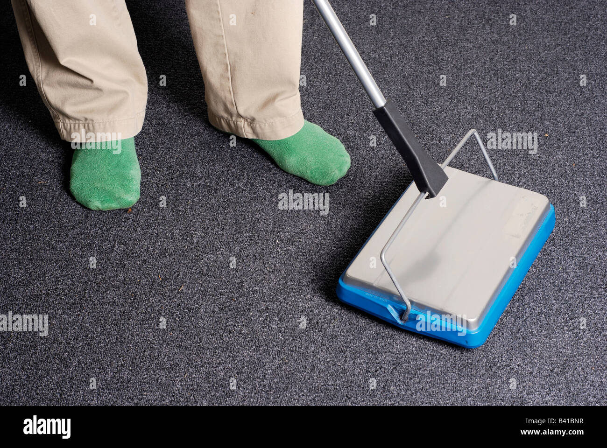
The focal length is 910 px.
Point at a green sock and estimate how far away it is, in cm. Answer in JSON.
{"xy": [310, 154], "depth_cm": 129.0}
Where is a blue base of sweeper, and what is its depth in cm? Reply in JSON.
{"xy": [442, 326], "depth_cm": 107.2}
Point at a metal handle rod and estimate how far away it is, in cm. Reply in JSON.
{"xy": [412, 209], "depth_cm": 105.6}
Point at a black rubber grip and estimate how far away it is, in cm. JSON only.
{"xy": [411, 150], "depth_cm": 105.6}
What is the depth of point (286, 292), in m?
1.174
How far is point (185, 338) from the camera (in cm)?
113.6
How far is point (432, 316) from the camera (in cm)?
107.3
